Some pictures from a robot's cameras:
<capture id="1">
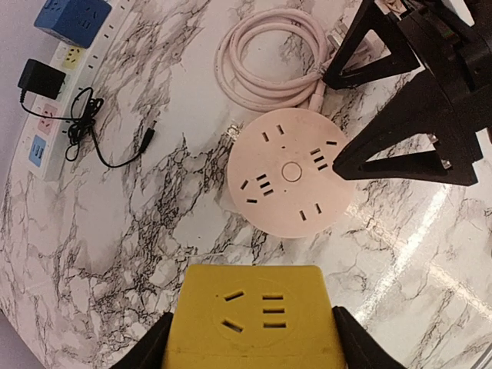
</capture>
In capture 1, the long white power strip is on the left.
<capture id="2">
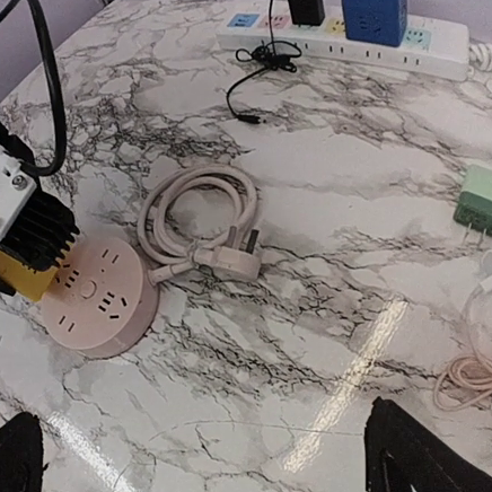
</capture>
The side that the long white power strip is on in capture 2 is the right.
